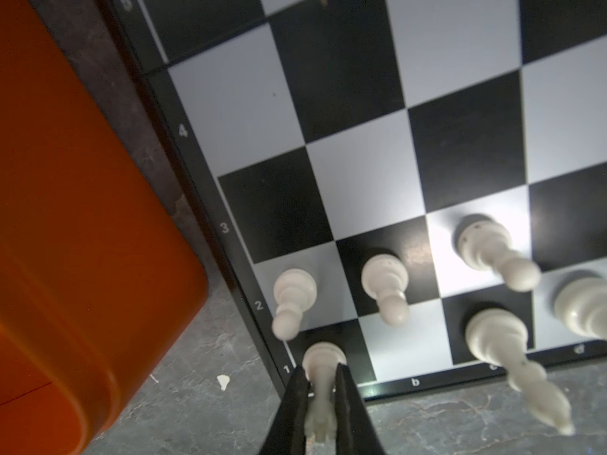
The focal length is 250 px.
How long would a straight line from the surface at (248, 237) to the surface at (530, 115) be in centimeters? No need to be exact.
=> 10 cm
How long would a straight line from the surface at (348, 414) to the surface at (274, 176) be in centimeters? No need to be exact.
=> 7 cm
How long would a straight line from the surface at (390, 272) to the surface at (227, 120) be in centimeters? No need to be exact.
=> 7 cm
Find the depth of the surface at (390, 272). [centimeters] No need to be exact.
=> 8 cm
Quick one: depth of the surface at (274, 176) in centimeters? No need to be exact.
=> 9 cm
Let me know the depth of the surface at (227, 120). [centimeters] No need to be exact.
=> 8 cm
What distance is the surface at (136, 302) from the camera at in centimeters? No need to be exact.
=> 8 cm
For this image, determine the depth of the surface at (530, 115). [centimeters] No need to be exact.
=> 7 cm
